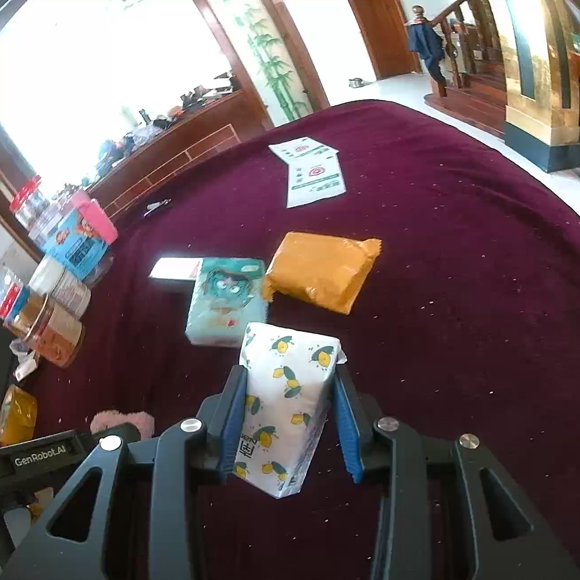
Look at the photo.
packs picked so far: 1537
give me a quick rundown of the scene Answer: A gripper is positioned around a white lemon-print pack over a table with a dark purple cloth. An orange packet, a teal pack and some printed papers lie further back, with jars and containers along the left. Behind the table there's a bright window and a wooden staircase.
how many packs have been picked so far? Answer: 1537 packs have been picked so far.
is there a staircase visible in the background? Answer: Yes, there's a wooden staircase at the upper right.
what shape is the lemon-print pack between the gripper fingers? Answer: It's roughly a rectangular block.
The teal tissue pack located at <226, 308> — how wide is it in reality in centimetres? Reply in plain English. Answer: That'd be about 5.7 cm.
